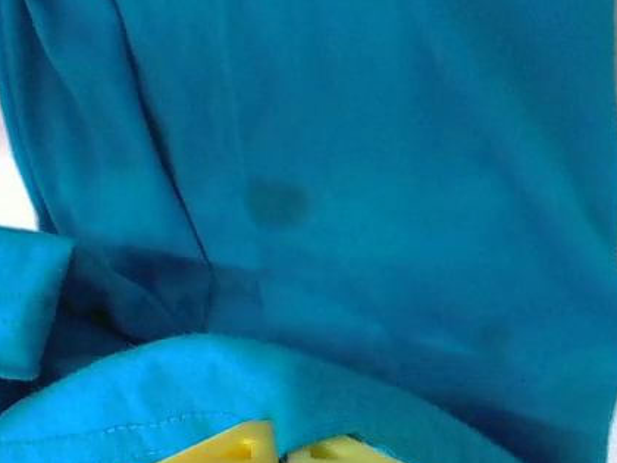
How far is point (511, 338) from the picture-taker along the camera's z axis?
0.501ft

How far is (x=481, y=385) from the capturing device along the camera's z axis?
6.36 inches

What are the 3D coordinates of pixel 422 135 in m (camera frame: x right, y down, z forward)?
(0.029, -0.024, 0.150)

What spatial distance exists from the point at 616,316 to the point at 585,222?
0.078 ft

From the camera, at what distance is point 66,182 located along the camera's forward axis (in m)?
0.238

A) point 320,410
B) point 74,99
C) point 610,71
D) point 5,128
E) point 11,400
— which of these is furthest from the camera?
point 5,128

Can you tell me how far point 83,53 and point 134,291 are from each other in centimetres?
8.9

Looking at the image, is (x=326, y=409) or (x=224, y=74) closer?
(x=326, y=409)

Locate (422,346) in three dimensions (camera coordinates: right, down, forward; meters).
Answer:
(0.033, 0.034, 0.170)

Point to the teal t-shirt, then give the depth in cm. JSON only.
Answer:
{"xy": [367, 128], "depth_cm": 15.8}

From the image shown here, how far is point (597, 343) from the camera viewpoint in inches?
5.54

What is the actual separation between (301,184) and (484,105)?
0.194ft

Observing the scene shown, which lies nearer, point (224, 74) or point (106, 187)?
point (224, 74)

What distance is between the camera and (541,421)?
0.154m

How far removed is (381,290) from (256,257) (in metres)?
0.049

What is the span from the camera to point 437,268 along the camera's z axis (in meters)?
0.157

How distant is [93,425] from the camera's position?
0.147m

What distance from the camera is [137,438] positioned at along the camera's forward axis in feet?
0.468
